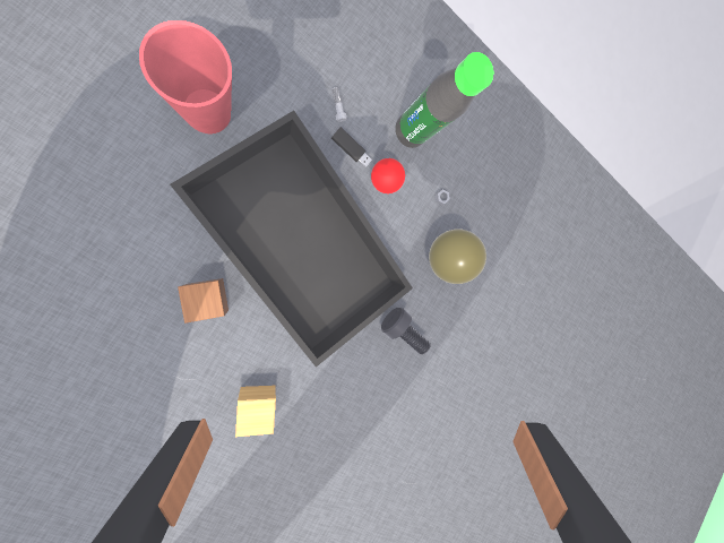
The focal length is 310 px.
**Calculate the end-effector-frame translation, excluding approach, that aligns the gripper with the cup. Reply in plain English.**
Correction is 16.4 centimetres left and 11.0 centimetres up.

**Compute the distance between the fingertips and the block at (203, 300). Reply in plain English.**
Estimated at 25.6 centimetres.

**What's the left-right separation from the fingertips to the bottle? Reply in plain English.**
7.5 centimetres right, roughly.

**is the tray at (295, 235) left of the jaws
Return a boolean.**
True

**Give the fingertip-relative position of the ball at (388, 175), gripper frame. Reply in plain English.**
Roughly 2.7 centimetres right, 1.4 centimetres up and 29.3 centimetres forward.

